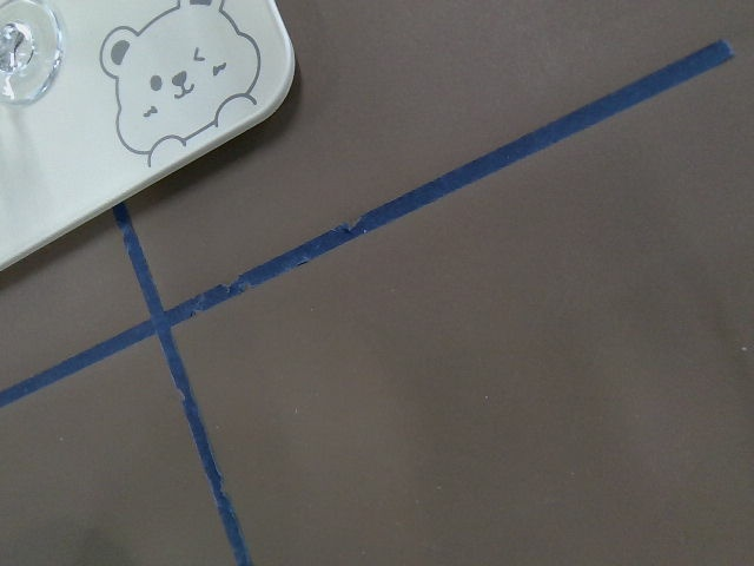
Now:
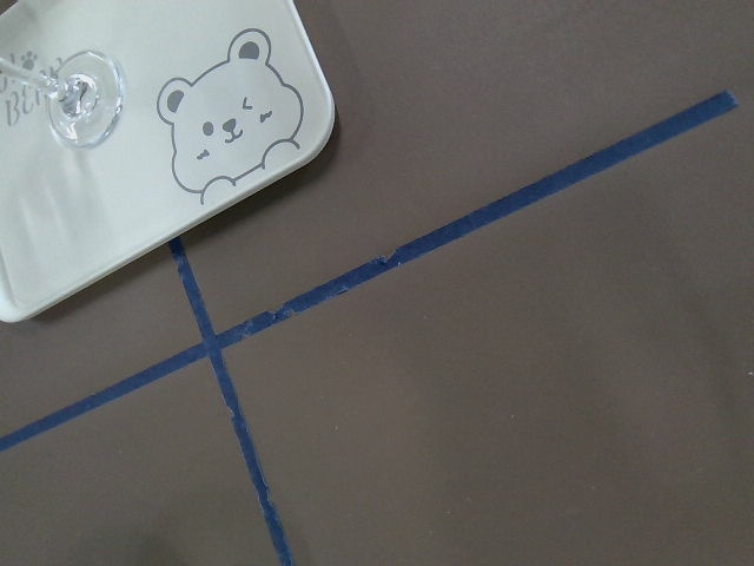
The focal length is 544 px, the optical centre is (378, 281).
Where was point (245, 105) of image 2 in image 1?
[197, 56]
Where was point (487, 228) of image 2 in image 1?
[461, 191]
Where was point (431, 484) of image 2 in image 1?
[399, 471]
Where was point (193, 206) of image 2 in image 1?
[139, 169]
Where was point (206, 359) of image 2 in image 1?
[154, 337]
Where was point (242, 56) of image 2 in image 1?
[193, 1]
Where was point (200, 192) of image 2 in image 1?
[147, 154]
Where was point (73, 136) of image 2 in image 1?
[8, 91]
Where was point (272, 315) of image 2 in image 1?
[226, 288]
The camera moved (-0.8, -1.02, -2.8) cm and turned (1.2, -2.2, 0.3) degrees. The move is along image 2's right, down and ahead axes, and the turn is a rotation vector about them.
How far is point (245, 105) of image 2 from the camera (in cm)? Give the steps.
In image 1: (197, 56)
Lens distortion: small
With the camera's turn undone = (197, 56) rotated by (-1.2, 2.2, -0.3) degrees = (220, 73)
Shift in y = 73 - 105 = -32 px
Pixels from centre = 73 - 281 = -208 px
Depth = (focal length * move down - pixels from centre * move ahead) / shift = (544 * (-1.02) - (-208) * (-2.8)) / (-32) = (-554.88 - 582.4) / (-32) = -1137.28 / (-32) = 35.5 cm
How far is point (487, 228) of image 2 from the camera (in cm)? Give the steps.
In image 1: (461, 191)
Lens distortion: small
With the camera's turn undone = (461, 191) rotated by (-1.2, 2.2, -0.3) degrees = (482, 202)
Shift in y = 202 - 228 = -26 px
Pixels from centre = 202 - 281 = -79 px
Depth = (focal length * move down - pixels from centre * move ahead) / shift = (544 * (-1.02) - (-79) * (-2.8)) / (-26) = (-554.88 - 221.2) / (-26) = -776.08 / (-26) = 29.8 cm
